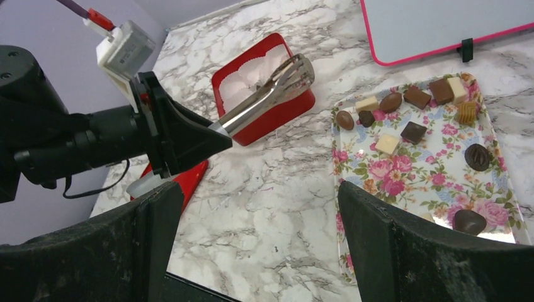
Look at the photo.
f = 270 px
* **gripper opening for the dark round near (477,154) (cm):** 3.2
* **the floral tray depth from viewpoint (cm):** 37.9
* **closest to lens, the cream square near (388,141) or the red box near (289,109):** cream square
* **the dark round near (477,154) z distance from camera (cm):** 34.9
* **the dark round near (477,154) / the floral tray near (423,179) distance (cm):** 7.1
